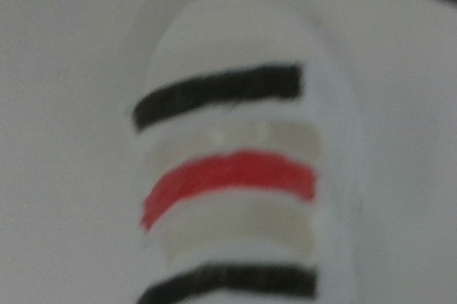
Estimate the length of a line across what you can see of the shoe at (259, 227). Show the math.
Physical span ≈ 6.1 cm
Endpoints: (141, 227), (350, 227)
Apparent span = 350 - 141 = 209 px
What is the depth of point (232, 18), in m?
0.17
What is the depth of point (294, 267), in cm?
13.0
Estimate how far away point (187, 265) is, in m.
0.14
